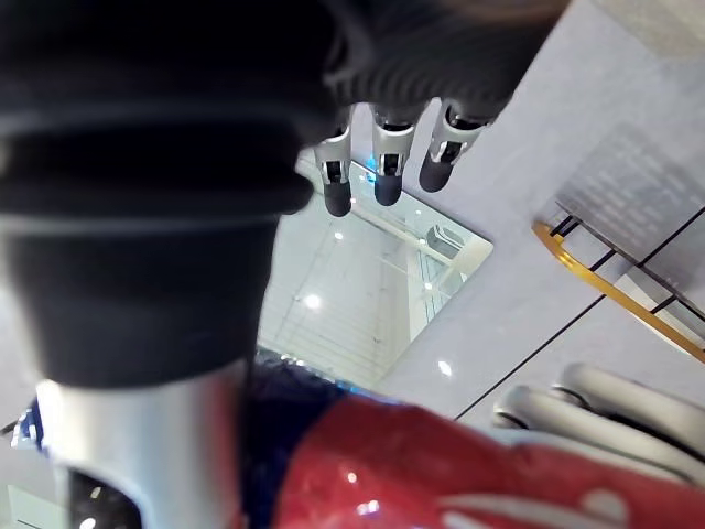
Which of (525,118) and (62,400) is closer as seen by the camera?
(62,400)

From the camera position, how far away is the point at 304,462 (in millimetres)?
81

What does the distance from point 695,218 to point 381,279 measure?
469mm

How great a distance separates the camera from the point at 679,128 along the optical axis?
41.1 centimetres

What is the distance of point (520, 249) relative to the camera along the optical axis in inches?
20.58

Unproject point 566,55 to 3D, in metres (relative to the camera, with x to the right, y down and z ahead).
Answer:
(0.262, -0.260, 0.385)

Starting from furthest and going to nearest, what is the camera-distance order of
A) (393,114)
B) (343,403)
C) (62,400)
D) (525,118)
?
1. (525,118)
2. (393,114)
3. (343,403)
4. (62,400)

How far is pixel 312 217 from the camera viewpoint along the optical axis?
0.54 m

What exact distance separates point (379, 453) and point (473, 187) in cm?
47.0

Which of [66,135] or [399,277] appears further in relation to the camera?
[399,277]

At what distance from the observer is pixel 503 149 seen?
1.467 ft

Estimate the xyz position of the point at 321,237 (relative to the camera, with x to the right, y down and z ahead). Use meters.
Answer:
(-0.039, -0.066, 0.557)

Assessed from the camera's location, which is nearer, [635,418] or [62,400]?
[62,400]

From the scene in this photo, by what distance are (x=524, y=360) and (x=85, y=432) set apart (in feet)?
2.36

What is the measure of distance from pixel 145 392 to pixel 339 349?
636 mm

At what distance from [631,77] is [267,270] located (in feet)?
1.74

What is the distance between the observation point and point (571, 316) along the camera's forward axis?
0.58 meters

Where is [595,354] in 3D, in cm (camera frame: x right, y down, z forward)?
(47.6, 14.7, 62.2)

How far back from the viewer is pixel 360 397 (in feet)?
0.31

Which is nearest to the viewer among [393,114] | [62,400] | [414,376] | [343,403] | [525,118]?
[62,400]

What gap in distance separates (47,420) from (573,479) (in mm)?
123

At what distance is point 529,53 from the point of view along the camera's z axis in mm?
62

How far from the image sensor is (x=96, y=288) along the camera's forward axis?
52 millimetres
